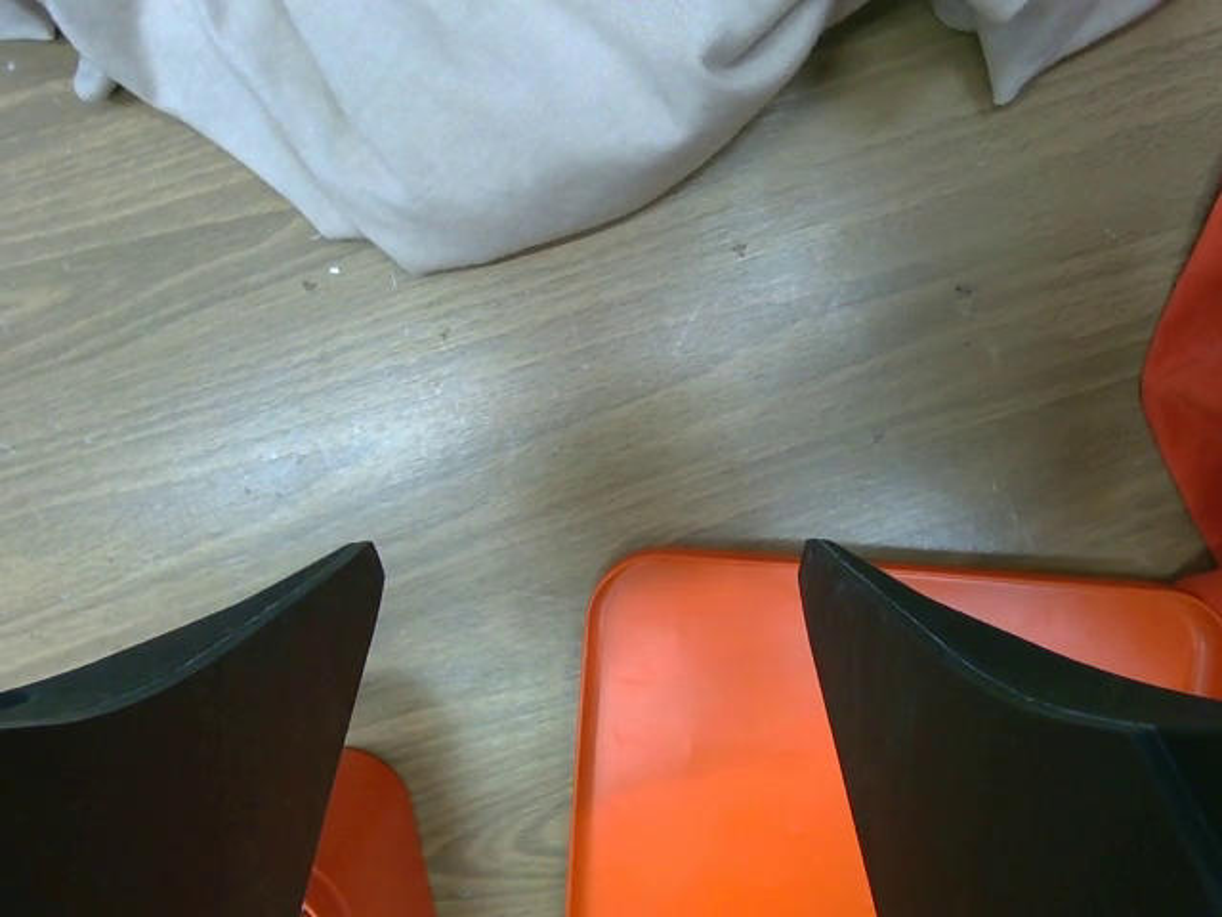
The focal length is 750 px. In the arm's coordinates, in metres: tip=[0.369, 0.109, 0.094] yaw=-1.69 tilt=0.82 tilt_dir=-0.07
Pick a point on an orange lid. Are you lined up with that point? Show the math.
Orange lid: at (762, 726)
Going straight down, the gripper lands at: (609, 513)
Offset right in the image ≈ 0.047 m
Offset up in the image ≈ -0.068 m
Image right, in the arm's axes = (cos(yaw), sin(yaw)) = (cos(-1.69), sin(-1.69)) = (-0.119, -0.993)
Image up, in the arm's axes = (-sin(yaw), cos(yaw)) = (0.993, -0.119)
Move = offset right × image right + offset up × image up = 0.047 × (-0.119, -0.993) + (-0.068) × (0.993, -0.119) = (-0.073, -0.039) m
New position = tip + move = (0.369, 0.109) + (-0.073, -0.039) = (0.296, 0.070) m
Length of the move = √((-0.073)² + (-0.039)²) = 0.083 m
Lined up (within 0.02 m)? 0.083 ≥ 0.02, so no
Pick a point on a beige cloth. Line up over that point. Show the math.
Beige cloth: at (480, 96)
Going straight down, the gripper lands at: (609, 513)
Offset right in the image ≈ -0.028 m
Offset up in the image ≈ 0.107 m
Image right, in the arm's axes = (cos(yaw), sin(yaw)) = (cos(-1.69), sin(-1.69)) = (-0.119, -0.993)
Image up, in the arm's axes = (-sin(yaw), cos(yaw)) = (0.993, -0.119)
Move = offset right × image right + offset up × image up = -0.028 × (-0.119, -0.993) + 0.107 × (0.993, -0.119) = (0.110, 0.015) m
New position = tip + move = (0.369, 0.109) + (0.110, 0.015) = (0.479, 0.124) m
Length of the move = √(0.110² + 0.015²) = 0.111 m
Lined up to begin with (within 0.02 m)? 0.111 ≥ 0.02, so no
